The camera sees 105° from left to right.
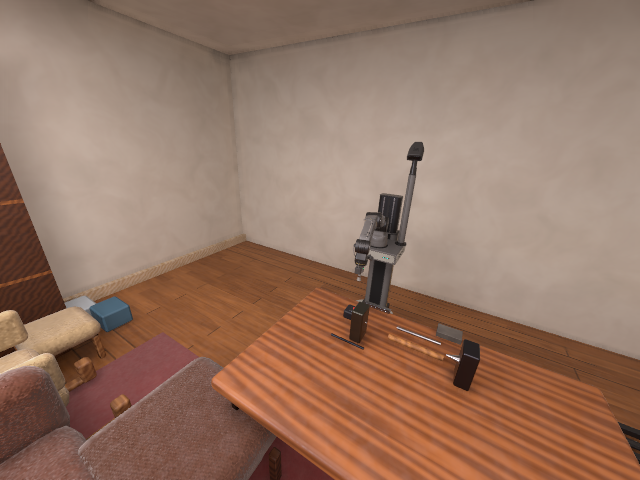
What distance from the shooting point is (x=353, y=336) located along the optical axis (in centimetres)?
124.0

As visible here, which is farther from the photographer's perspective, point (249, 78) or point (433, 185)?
point (249, 78)

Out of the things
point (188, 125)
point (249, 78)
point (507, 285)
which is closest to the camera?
point (507, 285)

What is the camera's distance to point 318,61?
2840mm

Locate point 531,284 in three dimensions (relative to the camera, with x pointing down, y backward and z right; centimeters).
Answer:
(43.8, -243.3, 208.1)

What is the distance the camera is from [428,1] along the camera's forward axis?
1.963 meters

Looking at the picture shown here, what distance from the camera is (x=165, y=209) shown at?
3.147 meters

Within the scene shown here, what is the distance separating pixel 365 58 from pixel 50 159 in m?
3.128

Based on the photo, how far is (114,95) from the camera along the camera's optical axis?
8.116ft

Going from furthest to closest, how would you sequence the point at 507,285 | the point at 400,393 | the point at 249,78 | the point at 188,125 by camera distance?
the point at 249,78 > the point at 188,125 > the point at 507,285 > the point at 400,393

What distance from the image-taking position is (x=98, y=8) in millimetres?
2245

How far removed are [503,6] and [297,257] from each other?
3368 millimetres

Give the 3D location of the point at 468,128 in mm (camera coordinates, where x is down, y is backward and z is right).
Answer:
(-1047, -2322, 1395)

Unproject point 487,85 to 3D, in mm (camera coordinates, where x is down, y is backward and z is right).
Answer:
(-1353, -2165, 1467)

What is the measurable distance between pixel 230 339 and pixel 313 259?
1789mm

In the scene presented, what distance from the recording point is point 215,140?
3537mm

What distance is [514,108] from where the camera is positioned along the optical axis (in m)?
2.121

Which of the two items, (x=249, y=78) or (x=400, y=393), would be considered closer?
(x=400, y=393)

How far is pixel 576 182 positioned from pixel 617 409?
67.32 inches

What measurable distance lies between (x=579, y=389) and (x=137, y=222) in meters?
3.832

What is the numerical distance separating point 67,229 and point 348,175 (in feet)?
9.708

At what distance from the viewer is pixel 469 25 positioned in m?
2.110

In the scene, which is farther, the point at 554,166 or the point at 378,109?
the point at 378,109
